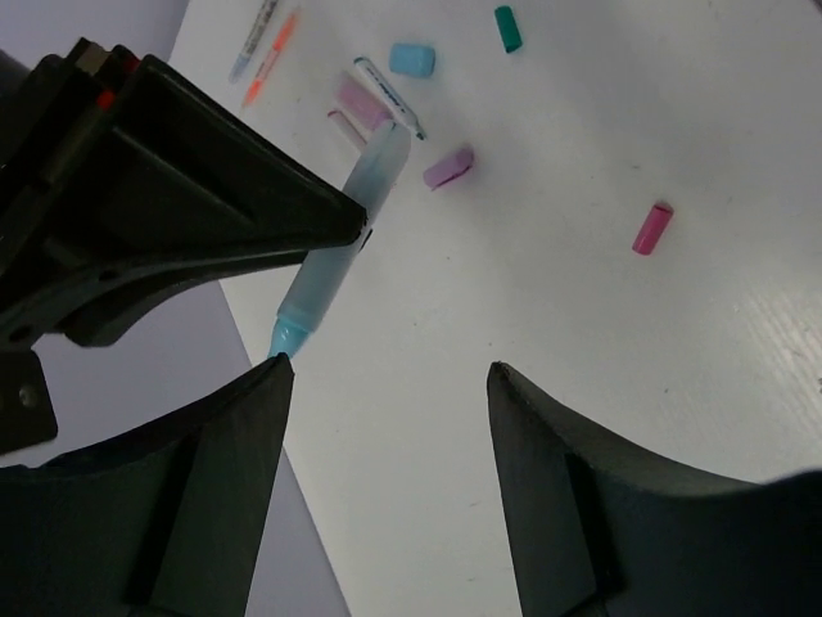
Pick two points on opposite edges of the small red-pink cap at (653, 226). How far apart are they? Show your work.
Physical size ≈ 3.5 cm
Opposite edges: (638, 253), (667, 203)
Size in the image = sqrt((667 - 638)^2 + (253 - 203)^2) = 58 px
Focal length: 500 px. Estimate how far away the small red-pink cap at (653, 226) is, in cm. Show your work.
Distance from the camera = focal length * physical size / size in the image = 500 * 3.5 / 58 = 30.2 cm
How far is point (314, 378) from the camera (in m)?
0.629
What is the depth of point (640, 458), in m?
0.081
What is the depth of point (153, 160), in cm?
15.6
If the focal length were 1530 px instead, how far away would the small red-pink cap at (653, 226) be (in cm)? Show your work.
Distance from the camera = focal length * physical size / size in the image = 1530 * 3.5 / 58 = 92.3 cm
